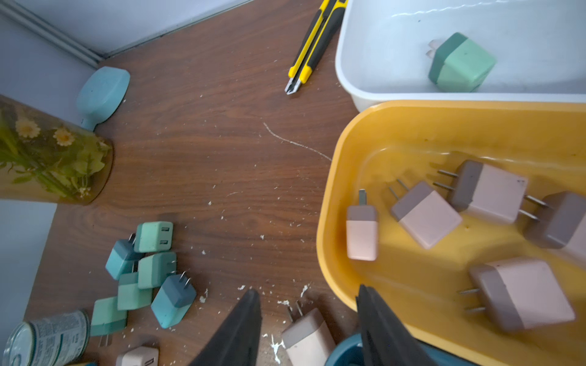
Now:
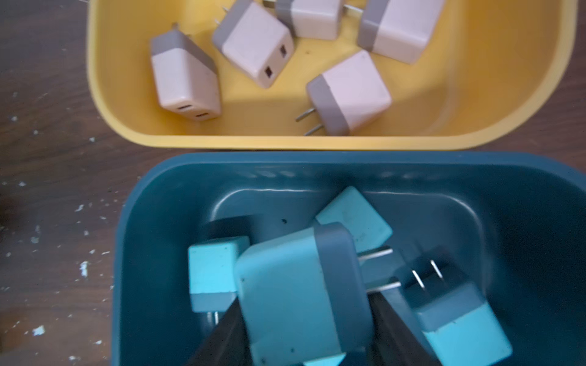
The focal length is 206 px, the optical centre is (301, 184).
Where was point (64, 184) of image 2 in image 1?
[234, 264]
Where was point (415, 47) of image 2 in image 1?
out of view
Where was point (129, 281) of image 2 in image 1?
out of view
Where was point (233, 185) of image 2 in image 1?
hidden
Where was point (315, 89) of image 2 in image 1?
[489, 281]
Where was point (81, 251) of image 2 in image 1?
hidden
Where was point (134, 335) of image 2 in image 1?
out of view
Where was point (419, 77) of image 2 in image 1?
out of view
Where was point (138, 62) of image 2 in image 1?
[337, 222]
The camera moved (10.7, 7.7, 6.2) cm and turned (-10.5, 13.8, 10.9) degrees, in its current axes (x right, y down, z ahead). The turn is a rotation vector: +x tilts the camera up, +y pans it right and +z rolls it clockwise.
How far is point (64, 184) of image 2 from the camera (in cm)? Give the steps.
In image 1: (234, 264)
Lens distortion: small
Without the rotation = (234, 264) rotated by (10.5, -13.8, -10.9) degrees = (194, 245)
Disparity in x = 194 − 64 = 130 px
Pixels from centre = 194 − 301 = -107 px
Depth = (focal length × move right − pixels from centre × move ahead) ÷ disparity = (206 × 10.7 − (-107) × 6.2) ÷ 130 = (2204.2 − (-663.4)) ÷ 130 = 2867.6 ÷ 130 = 22.1 cm
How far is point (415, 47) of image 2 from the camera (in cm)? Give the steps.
In image 1: out of view, so can't triangulate
Depth by eye ≈ 14.1 cm
